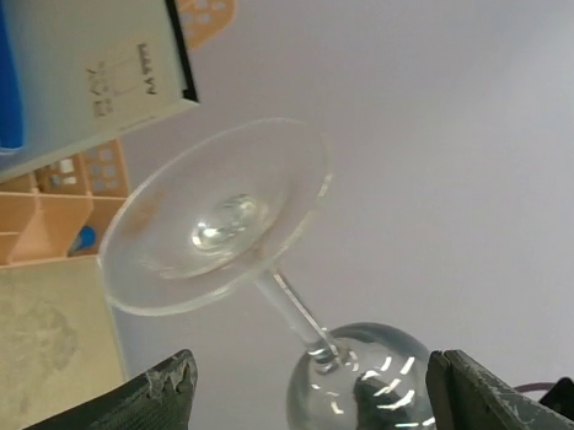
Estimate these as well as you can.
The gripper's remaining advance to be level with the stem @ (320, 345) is 2.5 cm.
